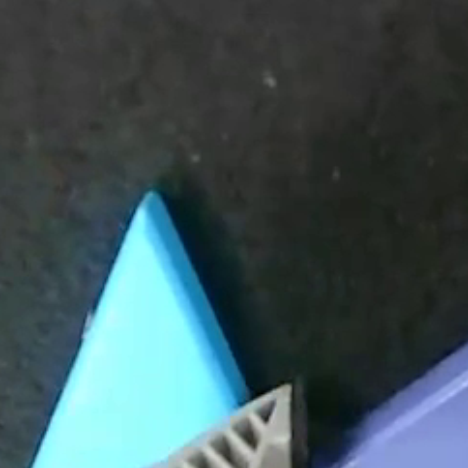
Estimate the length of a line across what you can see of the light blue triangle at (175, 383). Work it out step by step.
Real span ~ 2.1 cm
Edges: (80, 346), (237, 407)
Span in the image = sqrt((237 - 80)**2 + (407 - 346)**2) = 168 px
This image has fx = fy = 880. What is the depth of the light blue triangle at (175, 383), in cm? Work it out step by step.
Depth = focal length * real span / span in the image = 880 * 2.1 / 168 = 11.0 cm
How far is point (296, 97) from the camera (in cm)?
10.3
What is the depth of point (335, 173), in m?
0.107
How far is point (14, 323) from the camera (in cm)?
11.6
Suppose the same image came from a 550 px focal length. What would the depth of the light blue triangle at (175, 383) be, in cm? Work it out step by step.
Depth = focal length * real span / span in the image = 550 * 2.1 / 168 = 6.9 cm
